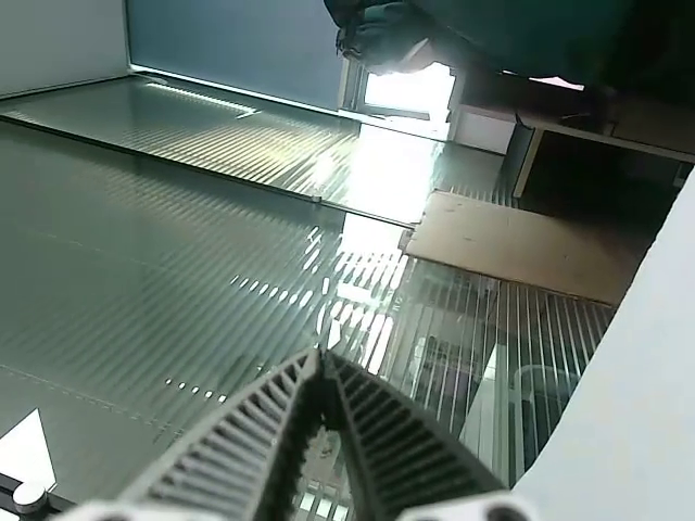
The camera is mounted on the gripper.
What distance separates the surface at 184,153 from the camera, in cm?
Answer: Estimated at 145.9 centimetres.
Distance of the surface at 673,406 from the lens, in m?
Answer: It's 0.366 metres away.
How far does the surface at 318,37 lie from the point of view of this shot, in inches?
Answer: The depth is 76.7 inches.
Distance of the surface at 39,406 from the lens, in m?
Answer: Its depth is about 0.615 metres.
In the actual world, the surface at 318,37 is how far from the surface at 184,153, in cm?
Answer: About 83.5 centimetres apart.
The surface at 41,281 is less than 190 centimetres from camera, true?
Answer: Yes.
